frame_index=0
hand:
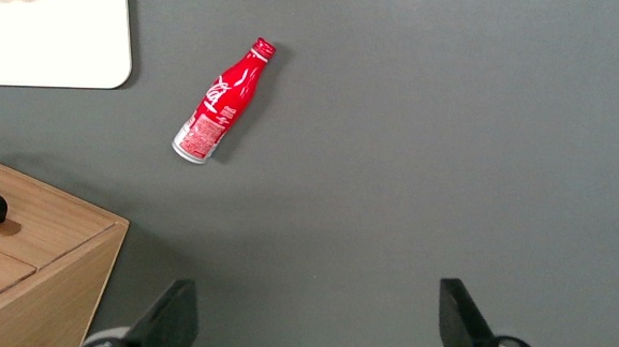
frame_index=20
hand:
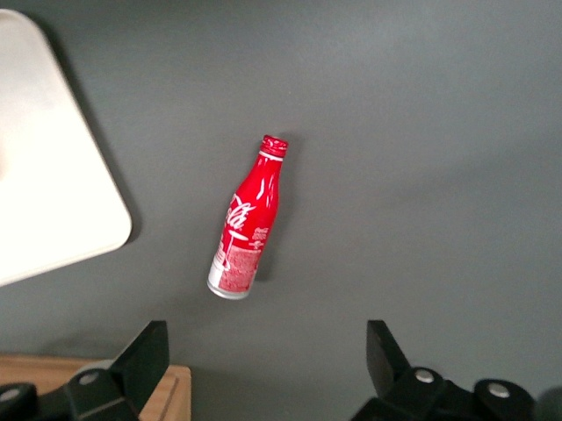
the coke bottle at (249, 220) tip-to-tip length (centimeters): 18.6
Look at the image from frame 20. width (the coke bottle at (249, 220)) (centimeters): 5.2
